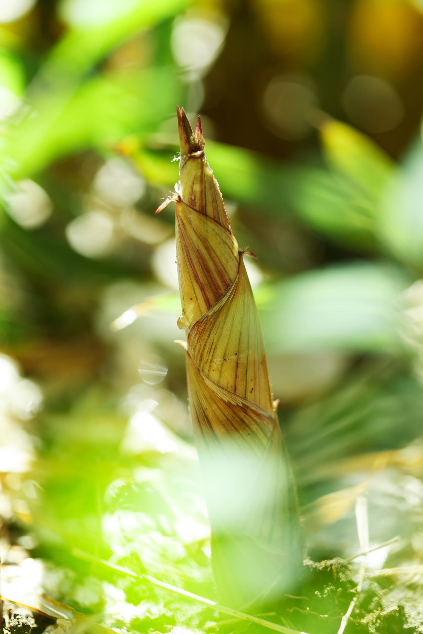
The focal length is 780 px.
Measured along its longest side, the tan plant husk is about 6 inches.
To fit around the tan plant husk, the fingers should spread 1 inch.
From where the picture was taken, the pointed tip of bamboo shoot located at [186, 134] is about 9 inches away.
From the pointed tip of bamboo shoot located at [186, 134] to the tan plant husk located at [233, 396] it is 3 inches.
